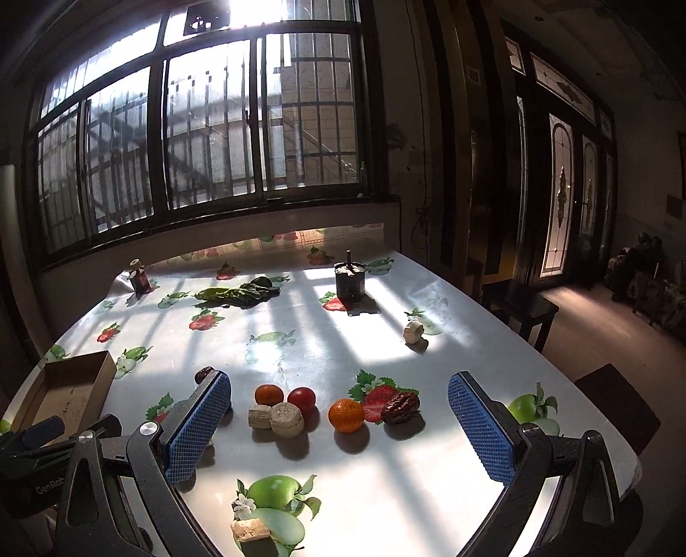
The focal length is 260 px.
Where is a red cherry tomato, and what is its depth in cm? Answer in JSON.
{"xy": [302, 399], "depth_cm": 25.7}
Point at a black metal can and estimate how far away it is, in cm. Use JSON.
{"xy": [349, 282], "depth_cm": 49.0}
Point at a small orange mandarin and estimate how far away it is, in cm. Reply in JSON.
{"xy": [346, 415], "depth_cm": 23.0}
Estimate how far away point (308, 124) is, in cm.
130.1
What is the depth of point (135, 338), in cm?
40.2
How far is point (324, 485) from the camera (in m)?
0.19
